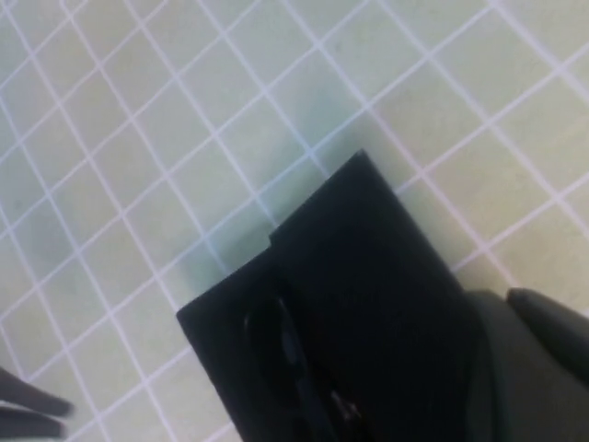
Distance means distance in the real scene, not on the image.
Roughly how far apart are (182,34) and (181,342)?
188mm

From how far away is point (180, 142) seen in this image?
0.34m

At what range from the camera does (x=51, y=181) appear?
1.215 feet

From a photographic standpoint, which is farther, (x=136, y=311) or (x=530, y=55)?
(x=136, y=311)

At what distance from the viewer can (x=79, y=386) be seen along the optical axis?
0.34 meters

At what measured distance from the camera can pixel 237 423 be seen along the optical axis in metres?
0.28

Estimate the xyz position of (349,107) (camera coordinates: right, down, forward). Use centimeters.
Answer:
(3.0, -6.8, 30.2)

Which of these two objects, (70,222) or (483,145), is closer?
(483,145)

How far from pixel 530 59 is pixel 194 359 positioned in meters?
0.23

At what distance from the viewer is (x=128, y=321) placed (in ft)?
1.09

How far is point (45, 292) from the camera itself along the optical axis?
36.0cm

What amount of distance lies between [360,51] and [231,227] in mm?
120

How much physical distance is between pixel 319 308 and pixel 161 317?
0.10 meters

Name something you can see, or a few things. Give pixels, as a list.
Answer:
- case [368,267]

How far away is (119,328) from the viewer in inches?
13.17

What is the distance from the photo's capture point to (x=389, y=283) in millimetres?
262

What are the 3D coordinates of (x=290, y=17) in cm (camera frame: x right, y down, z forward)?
(-0.2, -12.4, 32.4)

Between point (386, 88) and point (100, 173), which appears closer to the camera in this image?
point (386, 88)
